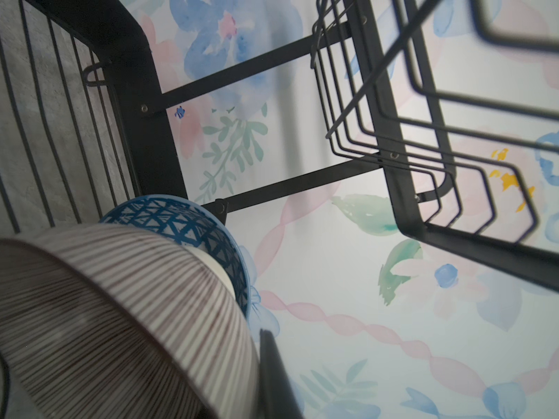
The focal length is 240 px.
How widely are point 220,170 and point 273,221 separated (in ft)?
0.295

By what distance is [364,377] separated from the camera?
36.0 centimetres

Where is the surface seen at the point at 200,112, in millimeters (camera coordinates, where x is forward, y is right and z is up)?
(266, -94, 107)

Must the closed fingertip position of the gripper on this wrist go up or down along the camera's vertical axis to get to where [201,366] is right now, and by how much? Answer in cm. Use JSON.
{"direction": "up", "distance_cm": 1.9}

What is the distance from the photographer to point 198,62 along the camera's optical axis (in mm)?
254

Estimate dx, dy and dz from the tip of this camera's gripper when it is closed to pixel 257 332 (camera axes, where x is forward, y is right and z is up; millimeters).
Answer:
(244, -20, -116)

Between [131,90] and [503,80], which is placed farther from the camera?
[503,80]

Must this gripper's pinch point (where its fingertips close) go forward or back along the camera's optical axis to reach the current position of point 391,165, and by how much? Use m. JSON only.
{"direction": "forward", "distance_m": 0.091}

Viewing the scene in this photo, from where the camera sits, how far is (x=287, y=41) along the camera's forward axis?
0.255m

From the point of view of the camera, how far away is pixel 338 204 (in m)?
0.300

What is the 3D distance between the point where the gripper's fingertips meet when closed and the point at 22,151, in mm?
172

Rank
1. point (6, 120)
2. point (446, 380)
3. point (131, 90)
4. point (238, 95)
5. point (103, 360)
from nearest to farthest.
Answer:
point (103, 360) → point (6, 120) → point (131, 90) → point (238, 95) → point (446, 380)

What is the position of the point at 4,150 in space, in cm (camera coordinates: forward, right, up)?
(11.7, -16.0, 3.3)

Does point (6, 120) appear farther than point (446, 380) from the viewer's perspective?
No

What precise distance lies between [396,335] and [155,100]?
39.8 cm

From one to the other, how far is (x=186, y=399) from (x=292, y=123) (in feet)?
0.824

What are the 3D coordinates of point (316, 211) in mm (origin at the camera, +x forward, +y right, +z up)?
(301, 43, -3)

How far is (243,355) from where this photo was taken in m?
0.063

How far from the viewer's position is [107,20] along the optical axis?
16.2 cm

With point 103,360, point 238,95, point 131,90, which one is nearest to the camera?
point 103,360

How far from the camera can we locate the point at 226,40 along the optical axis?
0.251m

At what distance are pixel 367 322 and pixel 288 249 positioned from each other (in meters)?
0.147

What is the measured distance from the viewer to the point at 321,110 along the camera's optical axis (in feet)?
0.897

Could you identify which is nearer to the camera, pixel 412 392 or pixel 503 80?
pixel 503 80

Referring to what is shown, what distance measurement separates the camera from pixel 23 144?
0.128m

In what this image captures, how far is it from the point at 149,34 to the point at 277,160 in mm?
193

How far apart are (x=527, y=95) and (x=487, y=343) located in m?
0.285
